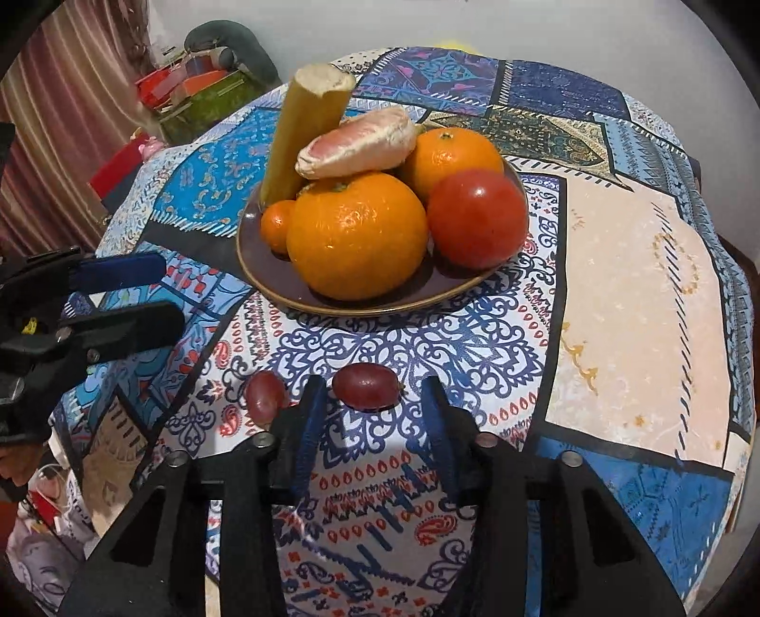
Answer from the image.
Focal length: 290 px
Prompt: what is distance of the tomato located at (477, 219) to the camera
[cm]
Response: 11.2

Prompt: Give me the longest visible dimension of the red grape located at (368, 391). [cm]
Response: 3.0

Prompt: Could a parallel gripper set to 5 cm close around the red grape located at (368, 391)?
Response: yes

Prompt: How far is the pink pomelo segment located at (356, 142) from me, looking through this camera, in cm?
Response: 11.4

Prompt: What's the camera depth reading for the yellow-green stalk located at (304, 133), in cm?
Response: 13.1

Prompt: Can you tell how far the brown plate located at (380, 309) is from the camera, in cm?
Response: 13.0

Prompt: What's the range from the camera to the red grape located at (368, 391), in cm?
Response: 11.5

